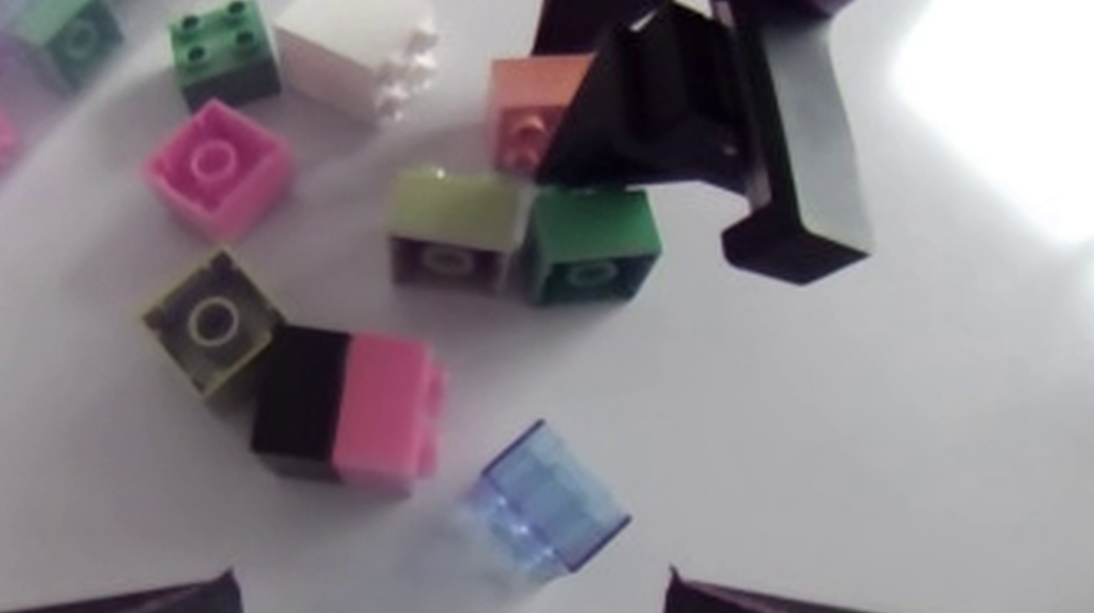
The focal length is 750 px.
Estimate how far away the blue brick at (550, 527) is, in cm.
16.7
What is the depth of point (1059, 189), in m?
0.235
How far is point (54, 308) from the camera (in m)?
0.207
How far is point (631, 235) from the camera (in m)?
0.183
